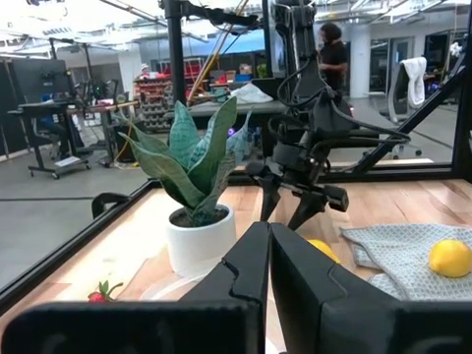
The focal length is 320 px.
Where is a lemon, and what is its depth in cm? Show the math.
Location: (450, 256)
Opposite edges: (451, 240), (451, 276)
Apparent size = 276 - 240 = 36 px
Physical size ≈ 4.0 cm
Distance = focal length · physical size / apparent size = 320 · 4.0 / 36 = 35.6 cm
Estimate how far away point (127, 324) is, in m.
0.035
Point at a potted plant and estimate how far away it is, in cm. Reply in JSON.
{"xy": [191, 165], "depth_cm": 40.5}
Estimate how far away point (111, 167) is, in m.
3.846
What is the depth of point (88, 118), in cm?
399.5
